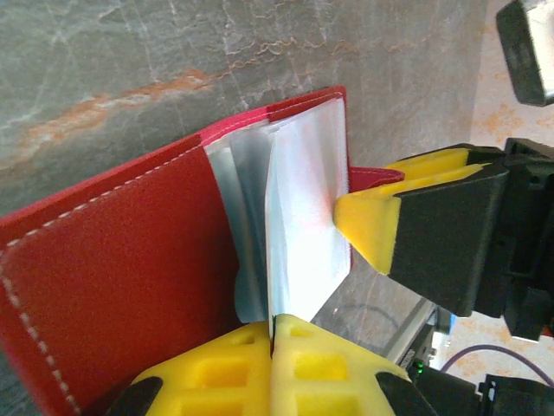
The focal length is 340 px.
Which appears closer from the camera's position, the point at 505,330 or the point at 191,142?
the point at 191,142

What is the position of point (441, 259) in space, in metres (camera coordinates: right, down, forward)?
(0.065, 0.020, 0.131)

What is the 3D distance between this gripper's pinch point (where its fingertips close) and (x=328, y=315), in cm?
11.0

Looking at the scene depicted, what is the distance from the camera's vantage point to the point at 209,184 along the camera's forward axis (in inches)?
4.01

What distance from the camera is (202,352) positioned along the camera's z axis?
0.071m

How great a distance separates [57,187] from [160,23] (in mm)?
49

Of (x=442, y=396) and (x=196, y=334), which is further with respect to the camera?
(x=442, y=396)

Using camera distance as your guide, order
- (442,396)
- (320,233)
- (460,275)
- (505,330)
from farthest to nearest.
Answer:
(505,330), (442,396), (320,233), (460,275)

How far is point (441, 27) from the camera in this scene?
11.94 inches

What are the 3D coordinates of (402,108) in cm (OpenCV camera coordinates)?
(9.6, -7.4, 25.0)

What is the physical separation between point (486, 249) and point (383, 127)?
11.9 centimetres

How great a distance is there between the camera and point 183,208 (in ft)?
0.310

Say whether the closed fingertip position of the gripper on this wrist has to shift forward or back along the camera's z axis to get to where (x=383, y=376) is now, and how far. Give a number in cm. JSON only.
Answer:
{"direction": "back", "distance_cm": 3.3}

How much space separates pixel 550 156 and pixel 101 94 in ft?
0.529

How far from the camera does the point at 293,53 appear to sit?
0.443 ft

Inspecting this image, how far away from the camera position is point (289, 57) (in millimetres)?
133

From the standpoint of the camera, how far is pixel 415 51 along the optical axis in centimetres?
25.3

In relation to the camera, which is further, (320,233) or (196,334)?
(320,233)

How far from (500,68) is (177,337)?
63.2cm

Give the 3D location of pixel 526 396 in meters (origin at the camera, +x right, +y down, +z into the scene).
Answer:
(0.218, 0.161, 0.290)

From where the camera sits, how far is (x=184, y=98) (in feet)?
0.319

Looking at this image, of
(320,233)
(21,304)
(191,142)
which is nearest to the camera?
(21,304)

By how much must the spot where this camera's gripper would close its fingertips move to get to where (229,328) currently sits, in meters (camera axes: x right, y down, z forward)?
(-0.015, 0.005, 0.018)

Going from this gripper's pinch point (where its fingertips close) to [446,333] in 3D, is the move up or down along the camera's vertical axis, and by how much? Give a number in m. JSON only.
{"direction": "down", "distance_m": 0.141}

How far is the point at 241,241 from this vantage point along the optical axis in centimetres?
11.5

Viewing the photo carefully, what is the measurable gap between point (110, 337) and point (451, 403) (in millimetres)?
348

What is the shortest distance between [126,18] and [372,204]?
0.349 feet
